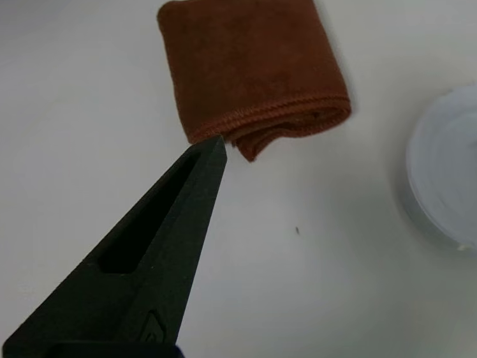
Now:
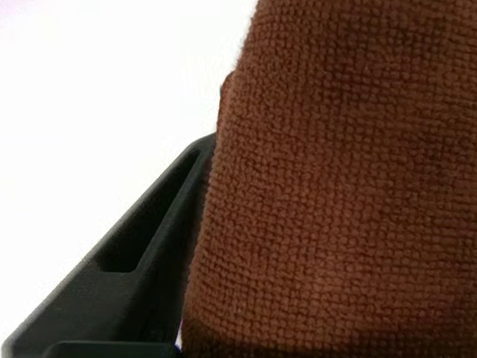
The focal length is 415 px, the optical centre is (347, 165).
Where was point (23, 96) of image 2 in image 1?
[81, 76]
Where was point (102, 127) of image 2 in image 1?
[124, 80]
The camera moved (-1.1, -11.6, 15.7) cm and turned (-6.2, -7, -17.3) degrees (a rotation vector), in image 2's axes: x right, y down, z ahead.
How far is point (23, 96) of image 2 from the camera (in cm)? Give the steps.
In image 1: (81, 76)
Lens distortion: small
Without the rotation = (81, 76) rotated by (6.2, 7, 17.3) degrees = (182, -31)
Shift in x = 182 − 23 = 159 px
Pixels from centre = 182 − 347 = -165 px
Depth = (focal length × move right − pixels from centre × move ahead) / shift = (415 × (-1.1) − (-165) × 15.7) / 159 = (-456.5 − (-2590.5)) / 159 = 2134 / 159 = 13.4 cm
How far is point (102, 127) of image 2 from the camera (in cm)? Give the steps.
In image 1: (124, 80)
Lens distortion: small
Without the rotation = (124, 80) rotated by (6.2, 7, 17.3) degrees = (219, -17)
Shift in y = -17 − 127 = -144 px
Pixels from centre = -17 − 165 = -182 px
Depth = (focal length × move down − pixels from centre × move ahead) / shift = (415 × (-11.6) − (-182) × 15.7) / (-144) = (-4814 − (-2857.4)) / (-144) = -1956.6 / (-144) = 13.6 cm
